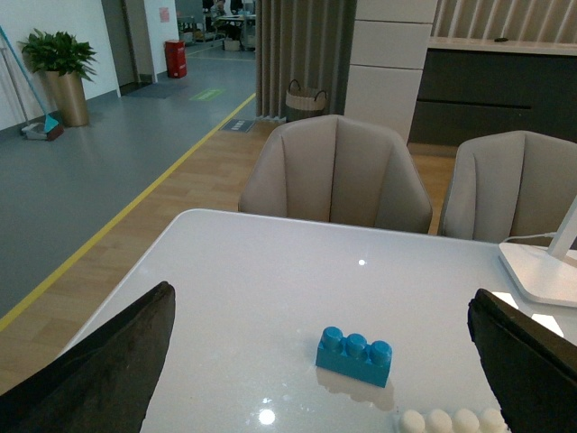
Pixel (x=546, y=176) closer than 200 centimeters to the lens?
Yes.
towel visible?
No.
